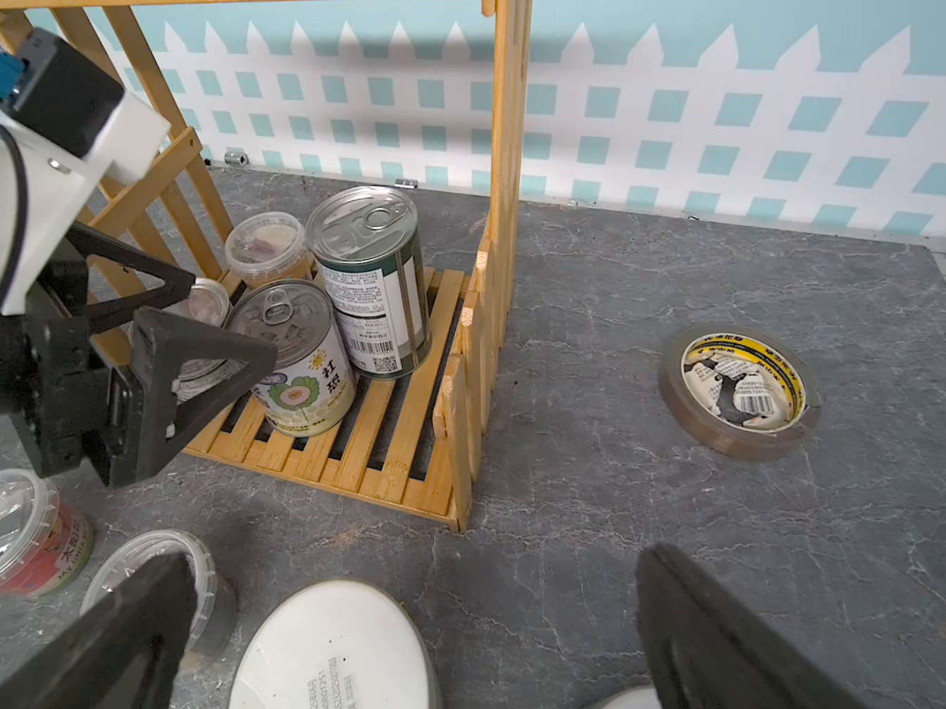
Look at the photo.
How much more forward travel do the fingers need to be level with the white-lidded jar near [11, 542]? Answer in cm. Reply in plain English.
Approx. 13.8 cm.
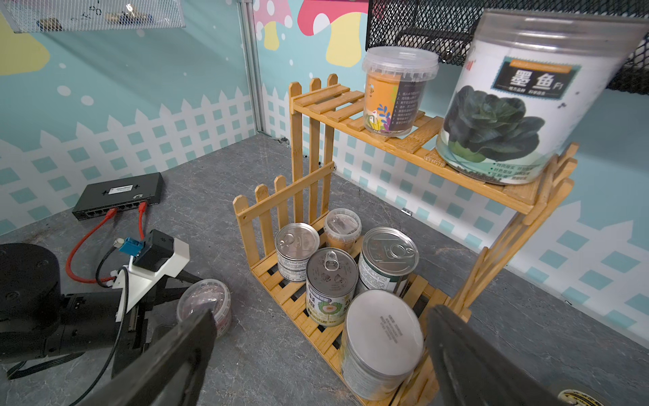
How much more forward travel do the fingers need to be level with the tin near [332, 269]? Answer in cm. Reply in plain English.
Approx. 18.9 cm.
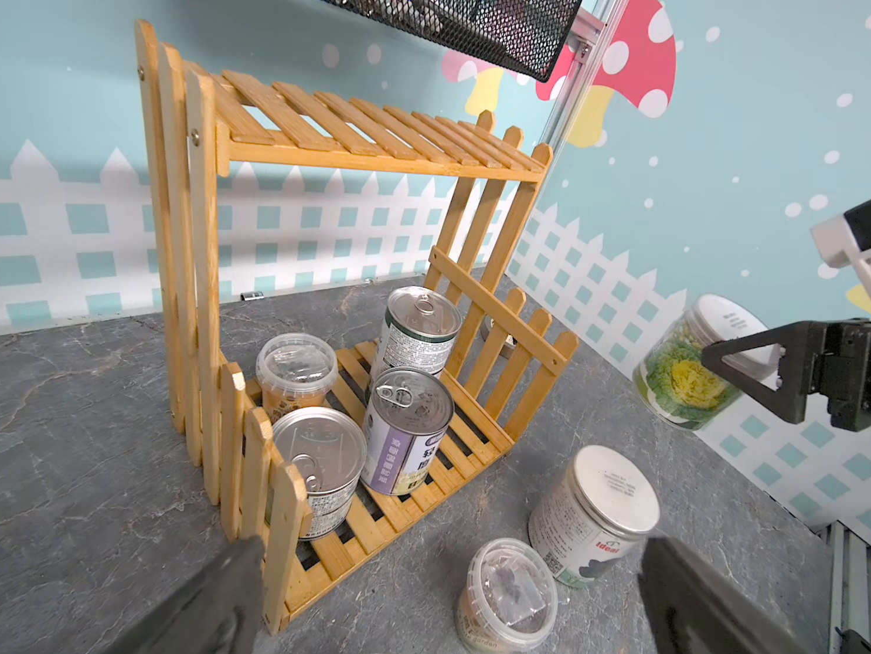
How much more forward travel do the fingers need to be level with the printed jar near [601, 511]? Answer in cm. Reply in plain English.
Approx. 17.0 cm.
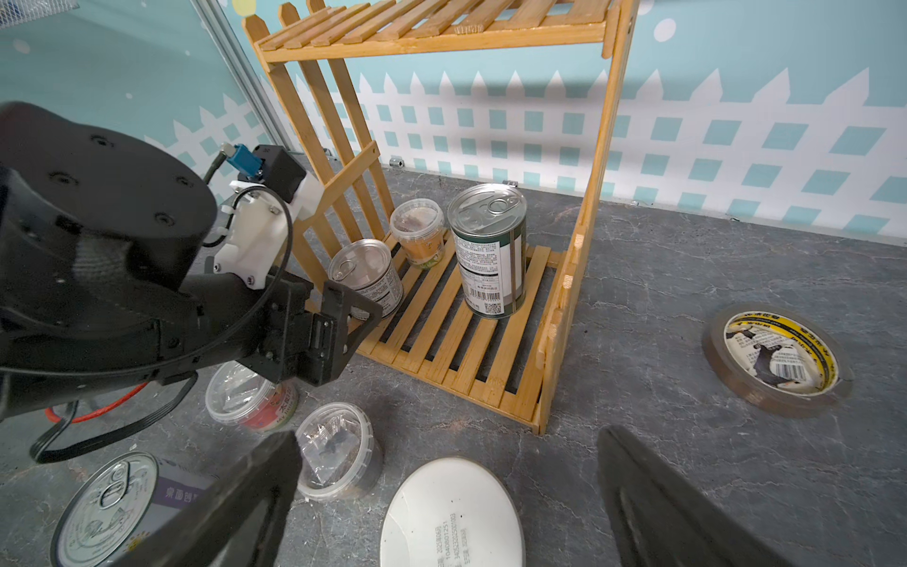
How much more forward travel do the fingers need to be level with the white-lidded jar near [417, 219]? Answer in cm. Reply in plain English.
Approx. 34.1 cm.
